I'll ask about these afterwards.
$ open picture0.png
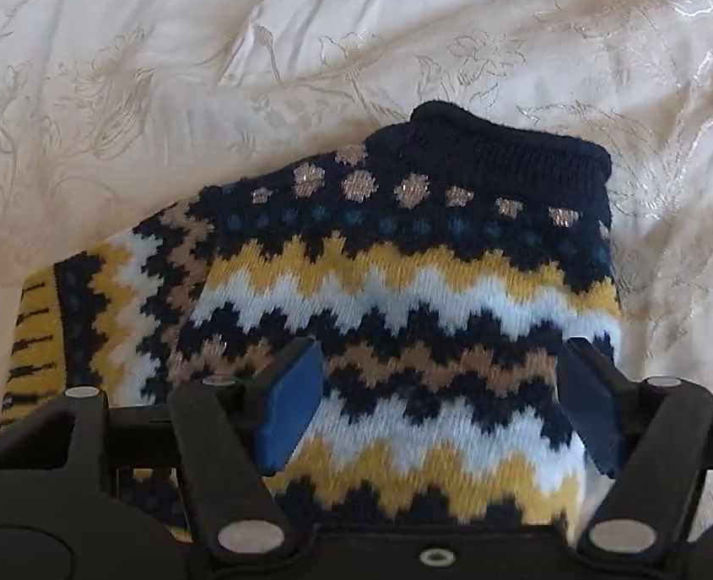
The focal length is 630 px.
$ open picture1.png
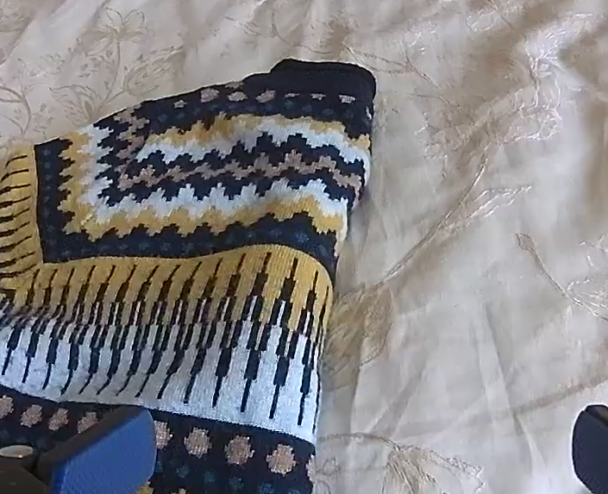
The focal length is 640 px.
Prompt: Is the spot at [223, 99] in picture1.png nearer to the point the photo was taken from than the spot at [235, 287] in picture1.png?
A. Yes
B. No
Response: B.

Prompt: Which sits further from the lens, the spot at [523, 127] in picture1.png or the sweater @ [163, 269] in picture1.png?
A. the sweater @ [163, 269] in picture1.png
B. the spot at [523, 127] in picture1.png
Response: B.

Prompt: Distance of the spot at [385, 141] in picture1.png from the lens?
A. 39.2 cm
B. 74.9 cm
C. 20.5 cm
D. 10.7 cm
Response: A.

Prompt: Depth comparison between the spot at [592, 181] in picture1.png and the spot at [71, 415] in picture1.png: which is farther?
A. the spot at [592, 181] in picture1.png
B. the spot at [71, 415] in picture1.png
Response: A.

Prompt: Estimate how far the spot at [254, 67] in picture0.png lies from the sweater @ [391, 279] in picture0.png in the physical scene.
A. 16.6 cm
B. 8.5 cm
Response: A.

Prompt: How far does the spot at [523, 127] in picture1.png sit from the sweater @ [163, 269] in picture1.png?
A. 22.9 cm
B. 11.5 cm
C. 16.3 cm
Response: A.

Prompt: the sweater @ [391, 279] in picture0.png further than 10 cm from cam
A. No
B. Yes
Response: B.

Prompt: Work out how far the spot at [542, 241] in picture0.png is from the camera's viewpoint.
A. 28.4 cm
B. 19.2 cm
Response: B.

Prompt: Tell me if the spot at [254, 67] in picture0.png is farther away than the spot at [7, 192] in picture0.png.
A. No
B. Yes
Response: A.

